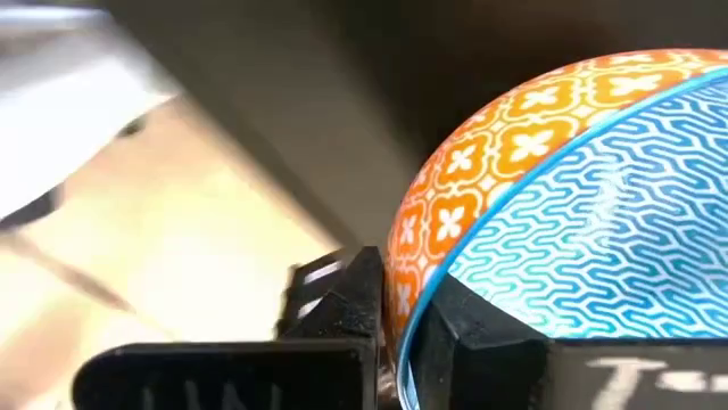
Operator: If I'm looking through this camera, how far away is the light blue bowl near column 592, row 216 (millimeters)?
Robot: around 115 millimeters
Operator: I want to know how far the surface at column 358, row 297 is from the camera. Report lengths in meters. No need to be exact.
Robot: around 0.07 meters
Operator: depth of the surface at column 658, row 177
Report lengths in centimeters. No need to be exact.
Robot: around 11 centimeters
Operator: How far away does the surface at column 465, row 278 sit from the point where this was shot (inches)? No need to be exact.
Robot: around 5 inches
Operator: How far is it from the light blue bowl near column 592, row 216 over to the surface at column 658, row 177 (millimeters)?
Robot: around 21 millimeters
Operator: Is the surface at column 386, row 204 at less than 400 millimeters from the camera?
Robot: yes
